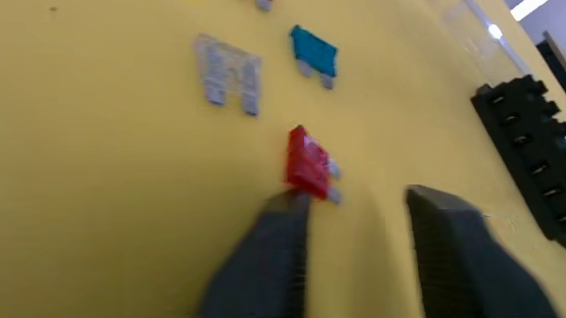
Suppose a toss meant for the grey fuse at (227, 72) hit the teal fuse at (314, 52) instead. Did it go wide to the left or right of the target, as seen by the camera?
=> Right.
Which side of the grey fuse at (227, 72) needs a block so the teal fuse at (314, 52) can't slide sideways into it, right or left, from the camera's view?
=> Right.
